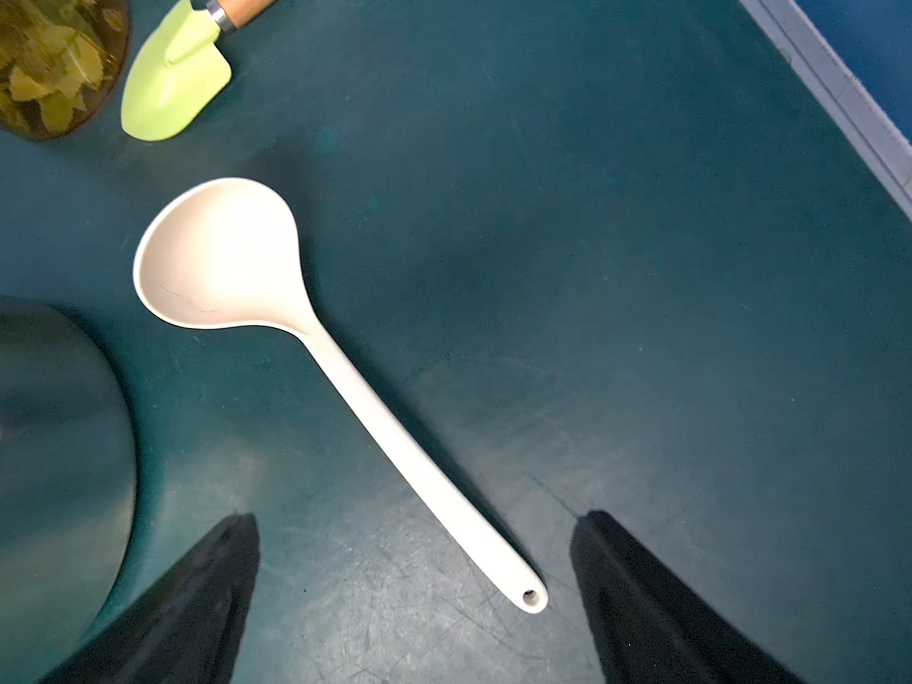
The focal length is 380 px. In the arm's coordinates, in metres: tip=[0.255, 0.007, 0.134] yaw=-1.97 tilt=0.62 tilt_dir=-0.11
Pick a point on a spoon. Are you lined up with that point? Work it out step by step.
Spoon: at (215, 260)
Where the gripper would land if it went straight down: (455, 448)
Error right in the picture ≈ -0.133 m
Error up in the picture ≈ 0.100 m
Picture right, in the arm's axes = (cos(yaw), sin(yaw)) = (cos(-1.97), sin(-1.97)) = (-0.389, -0.921)
Picture up, in the arm's axes = (-sin(yaw), cos(yaw)) = (0.921, -0.389)
Move = error right × picture right + error up × picture up = -0.133 × (-0.389, -0.921) + 0.100 × (0.921, -0.389) = (0.144, 0.084) m
Goal = tip + move = (0.255, 0.007) + (0.144, 0.084) = (0.399, 0.091) m
Length of the move = √(0.144² + 0.084²) = 0.167 m
Lined up (within 0.02 m)? 0.167 ≥ 0.02, so no
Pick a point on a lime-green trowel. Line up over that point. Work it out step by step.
Lime-green trowel: at (181, 72)
Where the gripper would land if it went straight down: (455, 448)
Error right in the picture ≈ -0.192 m
Error up in the picture ≈ 0.239 m
Picture right, in the arm's axes = (cos(yaw), sin(yaw)) = (cos(-1.97), sin(-1.97)) = (-0.389, -0.921)
Picture up, in the arm's axes = (-sin(yaw), cos(yaw)) = (0.921, -0.389)
Move = error right × picture right + error up × picture up = -0.192 × (-0.389, -0.921) + 0.239 × (0.921, -0.389) = (0.295, 0.084) m
Goal = tip + move = (0.255, 0.007) + (0.295, 0.084) = (0.550, 0.091) m
Length of the move = √(0.295² + 0.084²) = 0.307 m
Lined up already (within 0.02 m)? 0.307 ≥ 0.02, so no
